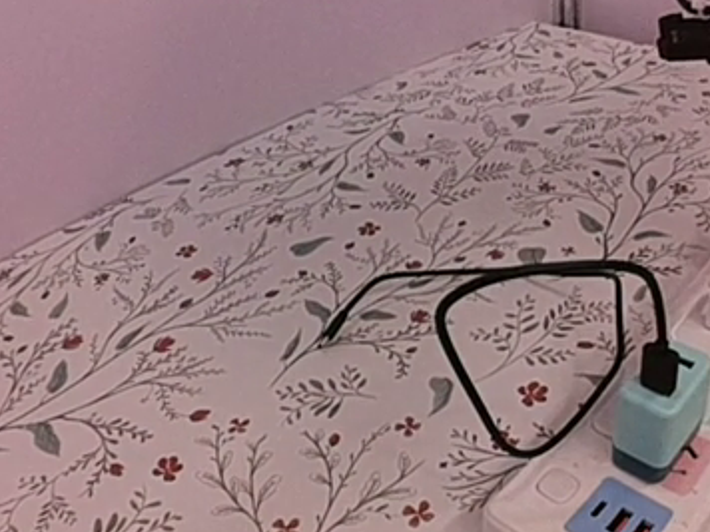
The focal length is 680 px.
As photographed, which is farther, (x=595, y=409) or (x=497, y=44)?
(x=497, y=44)

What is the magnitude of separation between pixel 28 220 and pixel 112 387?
244mm

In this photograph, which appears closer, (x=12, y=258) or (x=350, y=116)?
(x=12, y=258)

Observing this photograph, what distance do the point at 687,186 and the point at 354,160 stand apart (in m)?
0.285

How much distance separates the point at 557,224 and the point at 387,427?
8.32 inches

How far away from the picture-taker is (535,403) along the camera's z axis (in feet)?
1.119

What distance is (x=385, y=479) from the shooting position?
0.320m

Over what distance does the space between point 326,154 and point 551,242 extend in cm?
24.3

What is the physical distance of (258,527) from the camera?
307 millimetres

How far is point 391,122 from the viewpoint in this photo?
65.5 cm

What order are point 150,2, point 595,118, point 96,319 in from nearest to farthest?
1. point 96,319
2. point 150,2
3. point 595,118

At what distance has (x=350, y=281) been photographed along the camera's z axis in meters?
0.454

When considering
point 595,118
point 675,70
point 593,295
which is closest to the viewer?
point 593,295

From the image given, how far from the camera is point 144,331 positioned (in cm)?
44.3

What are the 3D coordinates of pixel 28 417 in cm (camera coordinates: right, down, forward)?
(-20.6, 9.6, 39.0)

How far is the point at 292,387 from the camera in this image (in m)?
0.380

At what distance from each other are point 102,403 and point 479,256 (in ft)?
0.864

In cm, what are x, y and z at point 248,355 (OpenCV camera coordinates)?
(-6.5, 5.5, 41.0)

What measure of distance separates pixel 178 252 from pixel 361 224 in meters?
0.145

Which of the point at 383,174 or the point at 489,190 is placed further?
the point at 383,174

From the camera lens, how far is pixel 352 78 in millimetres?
729

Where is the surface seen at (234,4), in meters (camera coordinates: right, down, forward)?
(-0.117, -0.247, 0.607)

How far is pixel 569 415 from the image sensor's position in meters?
0.331
